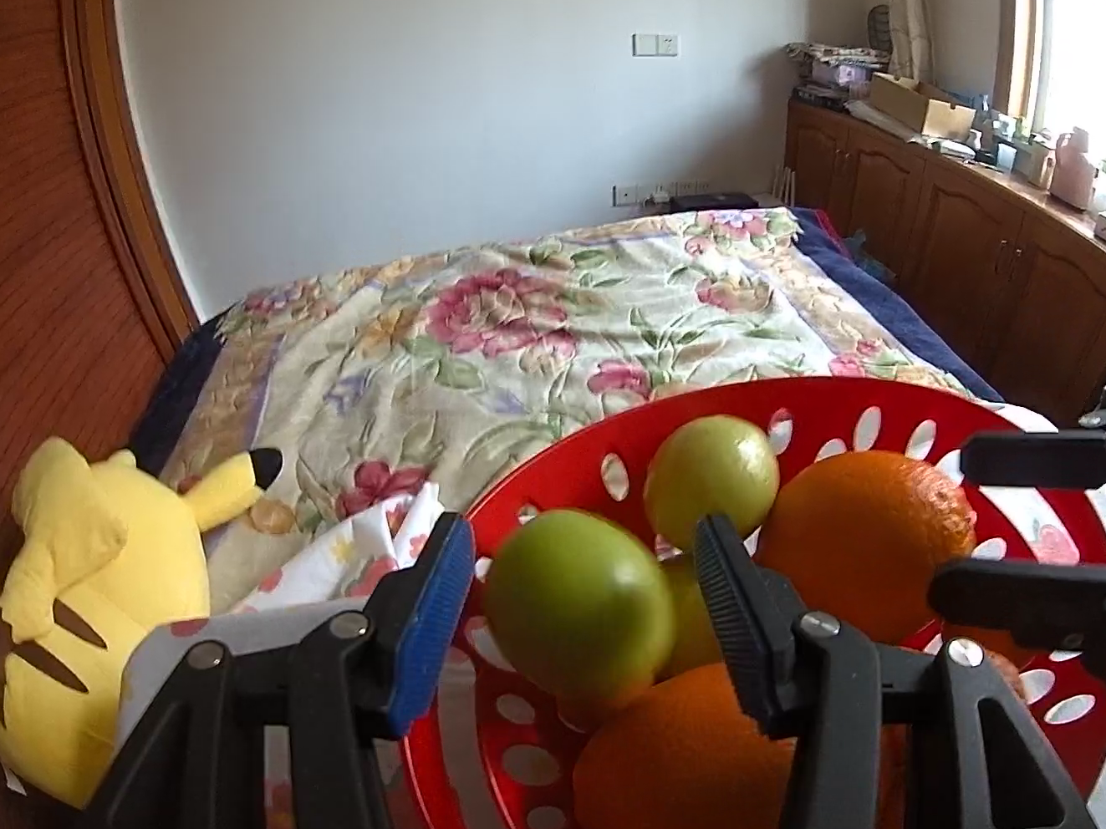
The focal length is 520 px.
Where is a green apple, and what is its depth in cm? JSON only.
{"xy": [717, 466], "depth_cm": 17.4}
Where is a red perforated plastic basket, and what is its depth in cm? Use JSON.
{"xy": [490, 760], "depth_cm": 11.4}
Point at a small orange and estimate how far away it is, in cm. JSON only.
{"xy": [862, 531], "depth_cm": 14.4}
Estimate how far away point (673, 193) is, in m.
1.925
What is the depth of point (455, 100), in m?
1.515
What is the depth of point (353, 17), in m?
1.221
